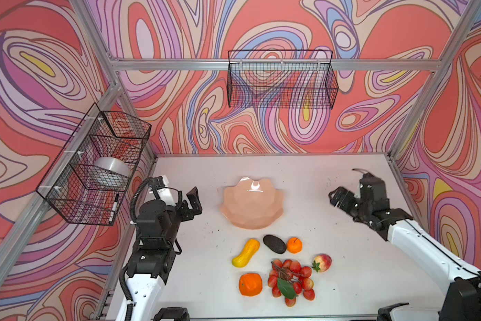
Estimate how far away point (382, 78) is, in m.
1.00
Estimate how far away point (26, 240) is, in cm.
56.4
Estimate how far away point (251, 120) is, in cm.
113.7
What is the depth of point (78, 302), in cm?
76.2
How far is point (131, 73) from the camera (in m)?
0.96
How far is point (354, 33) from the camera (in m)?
0.88
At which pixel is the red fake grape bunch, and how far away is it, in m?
(288, 278), 0.822 m
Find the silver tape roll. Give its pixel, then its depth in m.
(114, 163), 0.762 m
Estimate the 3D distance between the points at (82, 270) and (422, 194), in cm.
128.2
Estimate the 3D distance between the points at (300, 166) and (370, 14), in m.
0.66
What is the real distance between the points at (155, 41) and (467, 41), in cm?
105.7
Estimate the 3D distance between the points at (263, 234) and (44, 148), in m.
0.70
